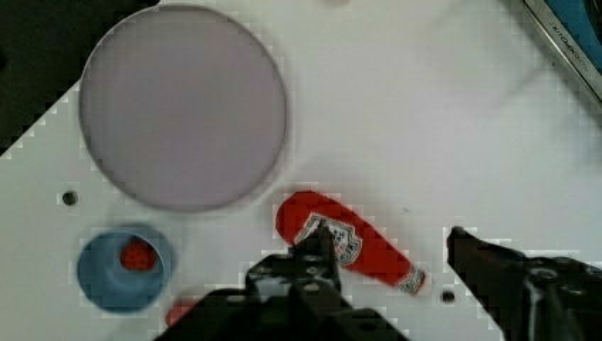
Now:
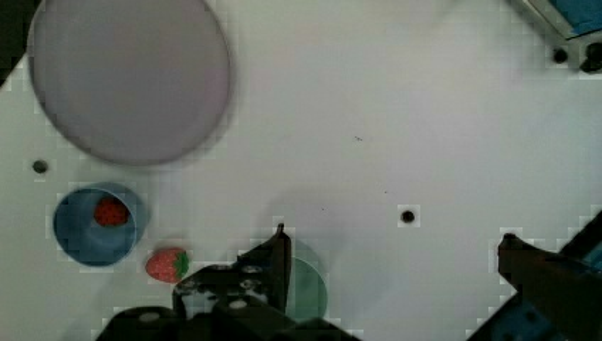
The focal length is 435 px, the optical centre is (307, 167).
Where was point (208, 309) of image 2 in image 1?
on the gripper
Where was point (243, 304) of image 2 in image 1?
on the gripper
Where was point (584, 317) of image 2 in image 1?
on the gripper
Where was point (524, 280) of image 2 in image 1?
on the gripper
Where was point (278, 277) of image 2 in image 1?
on the gripper
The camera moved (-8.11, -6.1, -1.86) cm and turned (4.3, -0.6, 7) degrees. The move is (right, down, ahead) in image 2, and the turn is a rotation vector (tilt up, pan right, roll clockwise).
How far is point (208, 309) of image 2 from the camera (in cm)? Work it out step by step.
In image 1: it moves with the camera, so can't triangulate
Estimated depth ≈ 10.5 cm
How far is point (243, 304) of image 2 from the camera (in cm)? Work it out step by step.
In image 1: it moves with the camera, so can't triangulate
Estimated depth ≈ 10.1 cm
